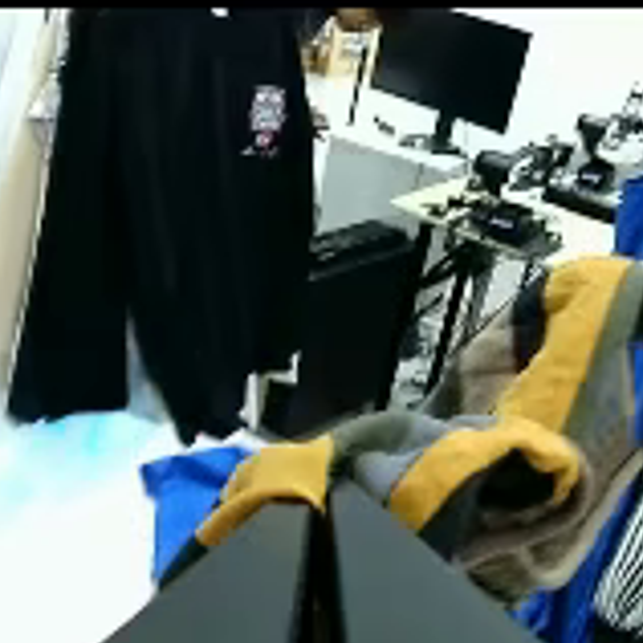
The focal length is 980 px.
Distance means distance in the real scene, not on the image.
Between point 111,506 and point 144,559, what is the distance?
0.105m

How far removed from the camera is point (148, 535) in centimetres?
115.1

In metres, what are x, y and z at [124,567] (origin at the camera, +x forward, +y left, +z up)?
(1.090, 0.223, -0.279)

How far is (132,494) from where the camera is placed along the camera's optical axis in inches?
47.92

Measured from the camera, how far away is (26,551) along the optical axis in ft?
3.547

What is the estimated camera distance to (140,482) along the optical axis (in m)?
1.247

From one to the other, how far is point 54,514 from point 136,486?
0.119 meters

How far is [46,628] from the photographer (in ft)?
3.225

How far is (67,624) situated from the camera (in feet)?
3.259

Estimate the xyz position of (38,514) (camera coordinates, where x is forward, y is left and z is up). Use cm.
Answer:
(114.2, 33.5, -22.9)

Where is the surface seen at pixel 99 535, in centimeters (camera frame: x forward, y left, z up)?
(113.2, 26.1, -25.1)

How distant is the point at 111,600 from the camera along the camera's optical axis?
1.039 metres

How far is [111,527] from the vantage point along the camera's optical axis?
1.151 m

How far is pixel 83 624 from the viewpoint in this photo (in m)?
0.998
